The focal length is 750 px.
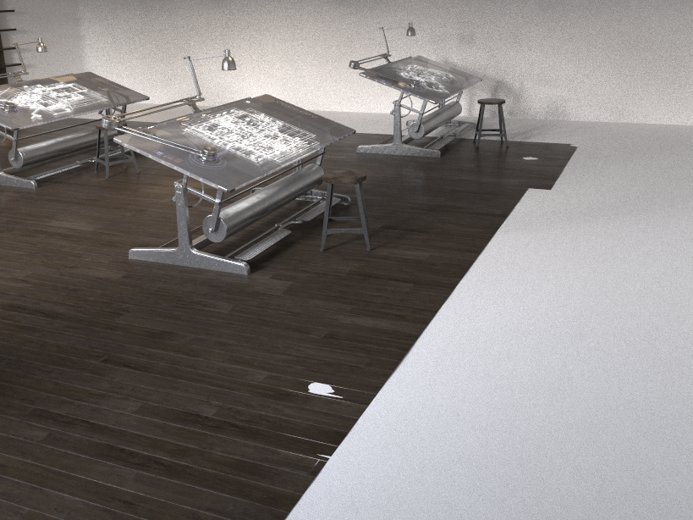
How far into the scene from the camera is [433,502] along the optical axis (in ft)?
9.21

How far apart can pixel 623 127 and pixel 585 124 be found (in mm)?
467

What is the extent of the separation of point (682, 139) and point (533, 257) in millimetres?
4556

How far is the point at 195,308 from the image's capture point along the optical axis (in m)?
4.50

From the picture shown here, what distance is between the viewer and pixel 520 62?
9.95m

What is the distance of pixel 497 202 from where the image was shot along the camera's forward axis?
6398 mm

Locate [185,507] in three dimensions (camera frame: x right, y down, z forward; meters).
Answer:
(-0.59, 0.91, 2.82)

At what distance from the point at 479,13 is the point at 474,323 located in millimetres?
6920

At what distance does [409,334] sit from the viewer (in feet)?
13.4

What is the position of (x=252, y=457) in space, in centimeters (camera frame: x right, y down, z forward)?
(-38, 80, 310)

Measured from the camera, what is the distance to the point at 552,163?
7708 millimetres

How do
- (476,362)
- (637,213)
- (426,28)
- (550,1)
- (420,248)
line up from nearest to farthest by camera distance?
(476,362), (420,248), (637,213), (550,1), (426,28)

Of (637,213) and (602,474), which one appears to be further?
(637,213)

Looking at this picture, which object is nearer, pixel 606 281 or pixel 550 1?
pixel 606 281

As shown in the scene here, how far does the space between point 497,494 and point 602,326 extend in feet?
5.27

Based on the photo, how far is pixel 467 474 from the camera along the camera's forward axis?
295 cm

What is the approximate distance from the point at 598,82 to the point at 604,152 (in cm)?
201

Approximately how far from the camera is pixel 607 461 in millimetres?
3006

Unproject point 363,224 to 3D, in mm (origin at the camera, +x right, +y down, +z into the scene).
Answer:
(120, -257, 5324)

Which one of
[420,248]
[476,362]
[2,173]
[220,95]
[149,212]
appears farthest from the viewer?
[220,95]

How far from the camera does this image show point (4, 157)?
8736mm

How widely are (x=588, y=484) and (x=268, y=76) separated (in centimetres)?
965

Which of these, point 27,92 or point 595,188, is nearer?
point 595,188
